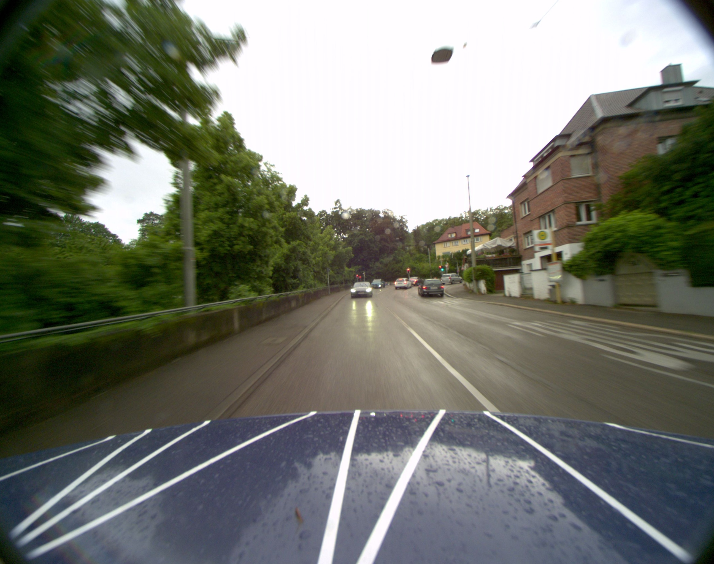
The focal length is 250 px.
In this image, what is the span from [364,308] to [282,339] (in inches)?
315

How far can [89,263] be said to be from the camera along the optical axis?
18.8 ft

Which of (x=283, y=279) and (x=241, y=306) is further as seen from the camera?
(x=283, y=279)

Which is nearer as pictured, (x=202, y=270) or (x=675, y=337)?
(x=675, y=337)

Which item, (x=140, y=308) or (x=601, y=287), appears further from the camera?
(x=601, y=287)

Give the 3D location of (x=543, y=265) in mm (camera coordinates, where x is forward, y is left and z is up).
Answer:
(17339, -12815, 1299)

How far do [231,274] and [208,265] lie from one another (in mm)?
1363

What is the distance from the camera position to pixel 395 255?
74.2 metres

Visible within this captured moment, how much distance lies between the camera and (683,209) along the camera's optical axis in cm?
1020

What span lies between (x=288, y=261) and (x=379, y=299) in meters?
7.81

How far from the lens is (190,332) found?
5.23m

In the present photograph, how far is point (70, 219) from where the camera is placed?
4.61 m

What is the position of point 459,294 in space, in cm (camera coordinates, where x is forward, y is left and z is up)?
(2076, -834, -79)

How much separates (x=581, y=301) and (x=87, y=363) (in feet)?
47.2

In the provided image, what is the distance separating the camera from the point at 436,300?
17.6 metres

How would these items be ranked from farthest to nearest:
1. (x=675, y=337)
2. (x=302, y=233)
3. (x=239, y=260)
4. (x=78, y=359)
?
1. (x=302, y=233)
2. (x=239, y=260)
3. (x=675, y=337)
4. (x=78, y=359)

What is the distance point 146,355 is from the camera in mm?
4126

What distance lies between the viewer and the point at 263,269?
11803 mm

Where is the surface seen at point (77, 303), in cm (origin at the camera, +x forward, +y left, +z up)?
(465, 521, -36)

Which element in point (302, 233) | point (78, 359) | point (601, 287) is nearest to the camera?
point (78, 359)

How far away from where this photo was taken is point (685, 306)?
6944 millimetres

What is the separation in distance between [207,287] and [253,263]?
2.07m

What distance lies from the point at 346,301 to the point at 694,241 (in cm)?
1709
